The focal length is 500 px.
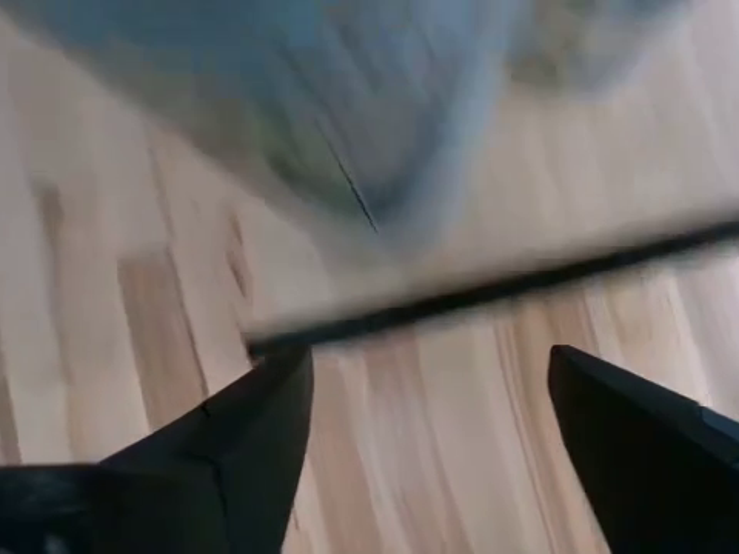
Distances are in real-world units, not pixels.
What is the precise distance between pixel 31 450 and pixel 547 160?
38.9 centimetres

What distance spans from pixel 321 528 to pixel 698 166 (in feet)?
1.101

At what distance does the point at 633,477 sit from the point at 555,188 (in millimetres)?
272

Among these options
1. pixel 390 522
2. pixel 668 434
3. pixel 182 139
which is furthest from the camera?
pixel 182 139

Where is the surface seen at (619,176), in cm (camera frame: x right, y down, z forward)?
(16.3, -6.6, 31.5)

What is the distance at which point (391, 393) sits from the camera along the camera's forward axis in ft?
1.043

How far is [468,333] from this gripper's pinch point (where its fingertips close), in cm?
21.3

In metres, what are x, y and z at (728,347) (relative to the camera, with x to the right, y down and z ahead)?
(0.226, 0.044, 0.298)

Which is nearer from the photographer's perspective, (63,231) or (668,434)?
(668,434)

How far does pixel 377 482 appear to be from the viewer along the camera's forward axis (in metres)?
0.314

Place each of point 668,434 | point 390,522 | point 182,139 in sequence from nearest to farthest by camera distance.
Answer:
1. point 668,434
2. point 390,522
3. point 182,139

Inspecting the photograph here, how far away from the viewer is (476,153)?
0.325 meters

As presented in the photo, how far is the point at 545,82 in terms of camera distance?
32.5cm

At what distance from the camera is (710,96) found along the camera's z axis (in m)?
0.313

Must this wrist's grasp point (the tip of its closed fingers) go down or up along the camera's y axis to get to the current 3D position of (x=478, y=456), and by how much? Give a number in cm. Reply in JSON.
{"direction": "down", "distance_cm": 9.4}

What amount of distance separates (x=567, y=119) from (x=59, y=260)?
0.354 metres

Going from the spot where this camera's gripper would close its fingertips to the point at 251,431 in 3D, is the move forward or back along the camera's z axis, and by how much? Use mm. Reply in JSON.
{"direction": "back", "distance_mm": 40}

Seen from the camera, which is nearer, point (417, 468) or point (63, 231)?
point (417, 468)

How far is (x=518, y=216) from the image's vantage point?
1.047 feet

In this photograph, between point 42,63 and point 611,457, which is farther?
point 42,63

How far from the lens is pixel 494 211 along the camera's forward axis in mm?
321

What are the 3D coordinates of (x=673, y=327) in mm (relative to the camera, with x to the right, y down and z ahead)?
(192, 32, 303)

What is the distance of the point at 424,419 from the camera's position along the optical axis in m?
0.314

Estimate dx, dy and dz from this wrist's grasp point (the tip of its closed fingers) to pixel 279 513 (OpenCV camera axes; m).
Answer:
(-0.031, 0.019, -0.028)

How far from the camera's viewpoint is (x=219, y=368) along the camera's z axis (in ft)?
1.085

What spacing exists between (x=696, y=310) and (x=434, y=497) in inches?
8.01

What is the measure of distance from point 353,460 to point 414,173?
0.623ft
